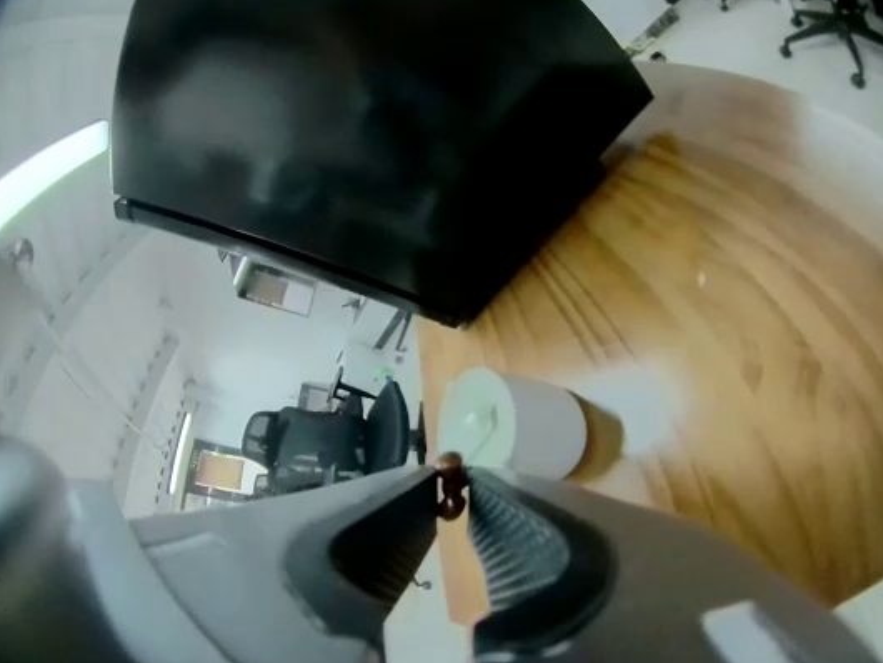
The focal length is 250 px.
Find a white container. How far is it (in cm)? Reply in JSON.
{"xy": [518, 423], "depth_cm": 13.9}
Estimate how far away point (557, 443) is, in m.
0.16
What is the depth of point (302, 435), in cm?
132.6
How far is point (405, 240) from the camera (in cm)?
24.8
